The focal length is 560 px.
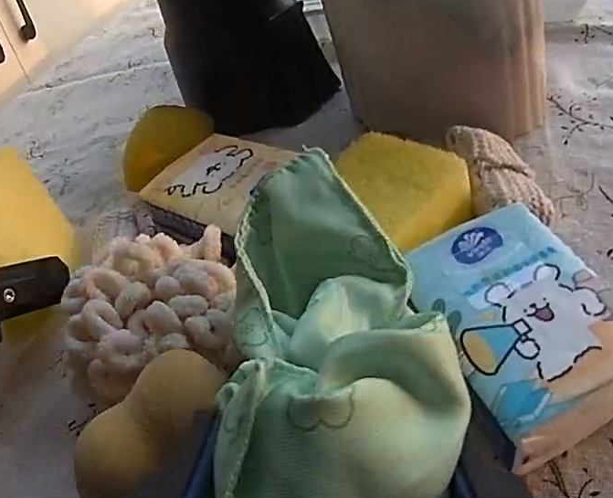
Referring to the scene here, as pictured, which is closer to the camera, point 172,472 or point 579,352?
point 172,472

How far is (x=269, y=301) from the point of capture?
0.15 meters

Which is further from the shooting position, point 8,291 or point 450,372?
point 8,291

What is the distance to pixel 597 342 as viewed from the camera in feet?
0.43

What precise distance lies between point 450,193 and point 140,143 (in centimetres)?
16.3

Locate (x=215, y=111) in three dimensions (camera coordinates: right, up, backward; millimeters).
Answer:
(-52, 79, -312)

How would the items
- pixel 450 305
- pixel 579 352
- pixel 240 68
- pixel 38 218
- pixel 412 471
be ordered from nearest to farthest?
1. pixel 412 471
2. pixel 579 352
3. pixel 450 305
4. pixel 38 218
5. pixel 240 68

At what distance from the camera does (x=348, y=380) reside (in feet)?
0.31

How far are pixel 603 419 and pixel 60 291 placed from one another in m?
0.20

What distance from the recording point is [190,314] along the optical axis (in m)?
0.17

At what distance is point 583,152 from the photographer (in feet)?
0.77

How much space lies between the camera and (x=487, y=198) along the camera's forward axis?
0.20 metres

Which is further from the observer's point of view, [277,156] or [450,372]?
[277,156]

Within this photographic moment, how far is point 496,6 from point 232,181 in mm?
136

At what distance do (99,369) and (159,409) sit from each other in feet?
0.12

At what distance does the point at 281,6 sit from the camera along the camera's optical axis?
0.29m

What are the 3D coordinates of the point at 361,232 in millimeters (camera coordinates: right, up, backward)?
(15, 4, -150)

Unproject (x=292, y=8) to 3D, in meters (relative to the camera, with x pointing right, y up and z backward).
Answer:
(-0.008, 0.133, -0.290)

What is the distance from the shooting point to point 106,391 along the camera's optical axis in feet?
0.55

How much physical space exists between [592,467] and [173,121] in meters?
0.24

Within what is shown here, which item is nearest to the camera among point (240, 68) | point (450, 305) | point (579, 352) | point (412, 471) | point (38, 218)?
point (412, 471)

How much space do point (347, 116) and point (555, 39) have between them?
0.16 m

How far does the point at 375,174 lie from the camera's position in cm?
21.0
